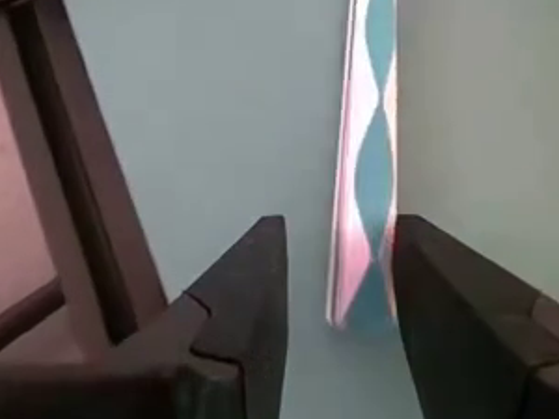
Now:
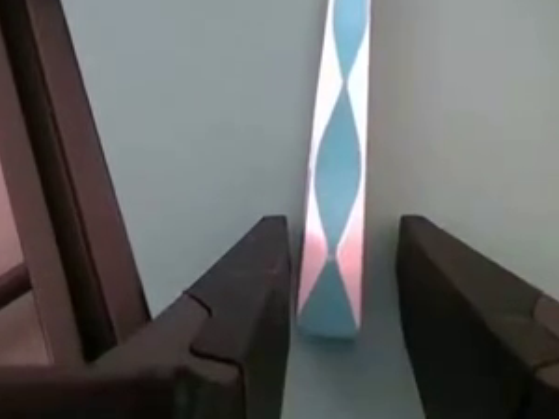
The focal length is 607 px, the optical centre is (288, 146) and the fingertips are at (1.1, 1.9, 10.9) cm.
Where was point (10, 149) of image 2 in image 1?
[35, 169]
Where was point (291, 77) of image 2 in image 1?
[307, 93]
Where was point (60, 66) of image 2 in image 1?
[77, 91]
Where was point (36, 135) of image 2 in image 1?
[62, 157]
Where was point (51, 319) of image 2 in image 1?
[84, 331]
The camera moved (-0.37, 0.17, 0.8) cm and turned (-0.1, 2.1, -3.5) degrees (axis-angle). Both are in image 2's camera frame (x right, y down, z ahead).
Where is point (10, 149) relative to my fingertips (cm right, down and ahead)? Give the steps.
Same point in image 1: (35, 169)
Lens distortion: small
Without the rotation = (35, 169) rotated by (0.1, -2.1, 3.5) degrees = (8, 152)
Shift in y = 152 − 149 = 3 px, too small to triangulate
Depth ≈ 11.7 cm
Right of the camera = (x − centre x) × depth ÷ focal length = (10 − 288) × 11.7 ÷ 607 = -5.4 cm
Down from the camera = (y − centre y) × depth ÷ focal length = (149 − 146) × 11.7 ÷ 607 = 0.1 cm
Offset = (right, down, depth) − fingertips = (-5.4, 0.1, 11.7) − (1.1, 1.9, 10.9) = (-6.5, -1.8, 0.8) cm
Between the fingers? no
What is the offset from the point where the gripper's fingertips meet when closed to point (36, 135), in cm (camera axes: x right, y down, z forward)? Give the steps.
Same point in image 1: (62, 157)
Lens distortion: small
Without the rotation = (62, 157) rotated by (0.1, -2.1, 3.5) degrees = (36, 141)
Shift in y = 141 − 135 = 6 px, too small to triangulate
Depth ≈ 11.8 cm
Right of the camera = (x − centre x) × depth ÷ focal length = (36 − 288) × 11.8 ÷ 607 = -4.9 cm
Down from the camera = (y − centre y) × depth ÷ focal length = (135 − 146) × 11.8 ÷ 607 = -0.2 cm
Offset = (right, down, depth) − fingertips = (-4.9, -0.2, 11.8) − (1.1, 1.9, 10.9) = (-6.0, -2.1, 0.9) cm
Between the fingers? no
